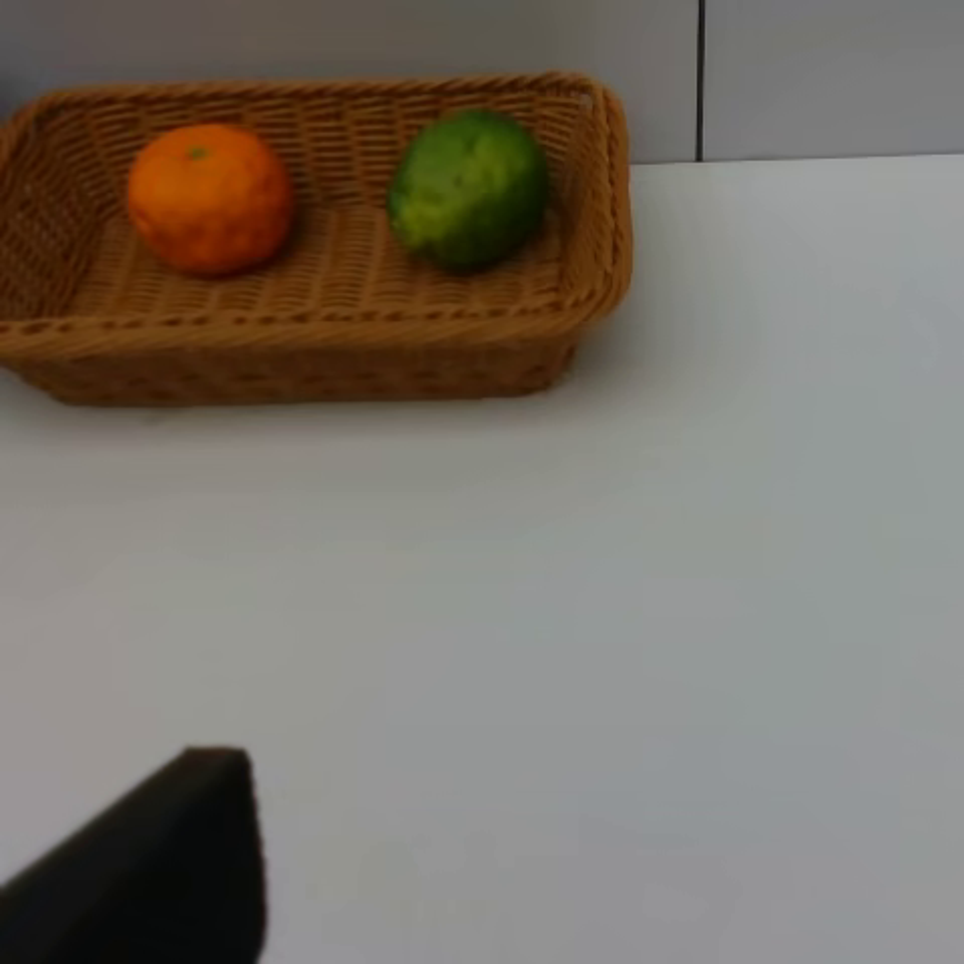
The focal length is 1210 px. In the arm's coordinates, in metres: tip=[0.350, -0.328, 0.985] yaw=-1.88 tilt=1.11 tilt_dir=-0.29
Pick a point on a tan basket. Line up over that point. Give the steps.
Tan basket: at (302, 360)
Spot straight below the gripper: below the image
Gap right in the image ≈ -0.156 m
Gap up in the image ≈ 0.323 m
Image right, in the arm's axes = (cos(yaw), sin(yaw)) = (cos(-1.88), sin(-1.88)) = (-0.304, -0.953)
Image up, in the arm's axes = (-sin(yaw), cos(yaw)) = (0.953, -0.304)
Move = gap right * image right + gap up * image up = -0.156 * (-0.304, -0.953) + 0.323 * (0.953, -0.304) = (0.355, 0.050) m
New position = tip + move = (0.350, -0.328) + (0.355, 0.050) = (0.705, -0.278) m
Distance to move = sqrt(0.355^2 + 0.050^2) = 0.359 m
Lined up already (within 0.02 m)? 0.359 >= 0.02, so no
